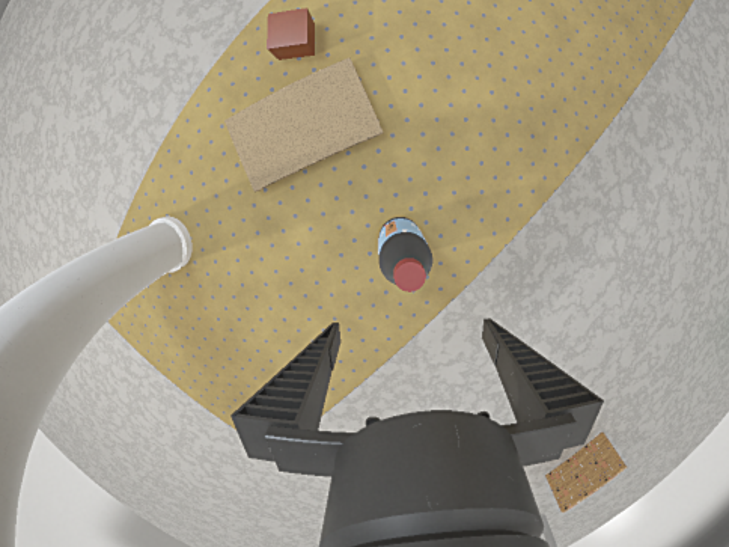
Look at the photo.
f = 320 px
**If the jaws kept going straight ahead, would they pass within 4 cm of pixel <420, 255>?**
Yes

**Work out how far left or right the box near <303, 124> is from the claw. Report lengths in centimetres.**
Left 12.8 cm

**Tell me how the hand must move, in its own frame, to be at the block near <291, 33>. Report lengths in centimetres.**
Left 13.7 cm, up 26.7 cm, forward 22.1 cm

**How far must the fingertips go to be at the bottle in centimetres?**
14.4 cm

**how far forward along the approach axis is the box near <303, 124> relative to the finger tips
Report lengths in centimetres.**
25.4 cm

**40 cm forward along the gripper axis — would that still leave it short of pixel <380, 18>?**
No

**how much distance between gripper fingers and pixel <423, 53>
Report lengths in centimetres.**
37.8 cm

**Which way should I jog the tool to line it up with pixel <380, 18>, left or right?**
Left

